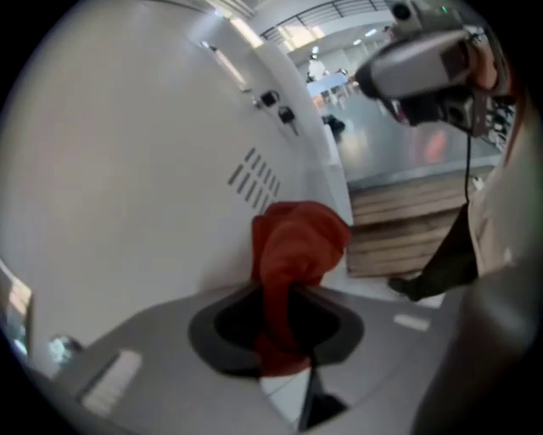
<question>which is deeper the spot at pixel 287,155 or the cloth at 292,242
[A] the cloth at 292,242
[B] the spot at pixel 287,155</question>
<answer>B</answer>
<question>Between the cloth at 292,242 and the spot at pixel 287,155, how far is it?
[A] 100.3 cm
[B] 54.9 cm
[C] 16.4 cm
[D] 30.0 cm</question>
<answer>C</answer>
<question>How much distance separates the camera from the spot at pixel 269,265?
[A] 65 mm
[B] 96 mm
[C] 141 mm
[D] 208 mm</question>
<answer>B</answer>
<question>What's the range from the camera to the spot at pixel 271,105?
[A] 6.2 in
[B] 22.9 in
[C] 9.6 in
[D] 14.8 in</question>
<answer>A</answer>
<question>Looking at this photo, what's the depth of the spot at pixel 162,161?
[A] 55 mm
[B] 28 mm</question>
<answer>A</answer>
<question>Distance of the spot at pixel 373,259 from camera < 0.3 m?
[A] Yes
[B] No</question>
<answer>B</answer>
